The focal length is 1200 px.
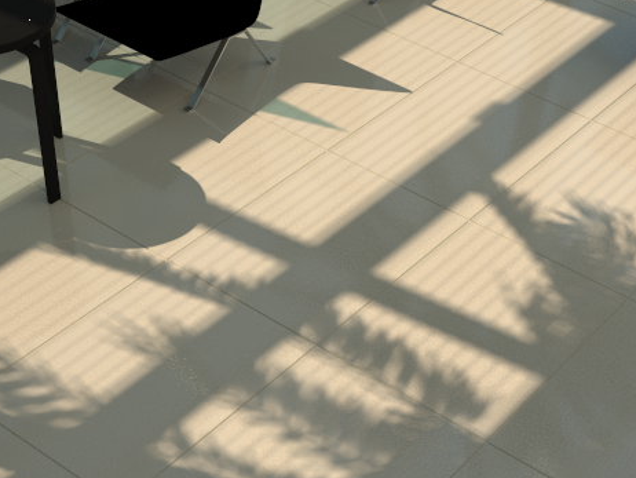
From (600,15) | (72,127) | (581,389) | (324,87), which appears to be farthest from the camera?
(600,15)

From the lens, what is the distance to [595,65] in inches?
268

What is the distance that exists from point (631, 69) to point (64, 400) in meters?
3.77

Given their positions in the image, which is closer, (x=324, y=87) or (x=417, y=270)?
(x=417, y=270)

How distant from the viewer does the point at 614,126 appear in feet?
20.8

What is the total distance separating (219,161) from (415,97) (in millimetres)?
1167

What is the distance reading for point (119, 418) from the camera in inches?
177

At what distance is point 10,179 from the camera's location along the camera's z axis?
5.67m

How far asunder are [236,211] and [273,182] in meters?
0.28

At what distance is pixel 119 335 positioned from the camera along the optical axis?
192 inches

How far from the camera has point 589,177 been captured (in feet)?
19.5

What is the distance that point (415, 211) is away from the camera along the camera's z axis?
5653mm

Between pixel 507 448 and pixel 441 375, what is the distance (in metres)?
0.45

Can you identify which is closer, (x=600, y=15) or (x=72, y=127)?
(x=72, y=127)

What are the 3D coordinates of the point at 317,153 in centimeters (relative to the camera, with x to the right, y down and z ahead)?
(0, -39, 598)

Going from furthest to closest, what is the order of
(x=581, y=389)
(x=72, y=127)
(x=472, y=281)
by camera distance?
(x=72, y=127) → (x=472, y=281) → (x=581, y=389)

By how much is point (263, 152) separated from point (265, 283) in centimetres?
98

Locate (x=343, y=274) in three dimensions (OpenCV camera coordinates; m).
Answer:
(0.11, 0.16, 5.26)

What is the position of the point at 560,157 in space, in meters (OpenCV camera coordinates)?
(1.18, -0.38, 6.08)

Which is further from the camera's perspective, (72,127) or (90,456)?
(72,127)

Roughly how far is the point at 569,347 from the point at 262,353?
1265mm

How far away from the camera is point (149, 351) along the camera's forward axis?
15.7 ft

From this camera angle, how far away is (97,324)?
491 centimetres
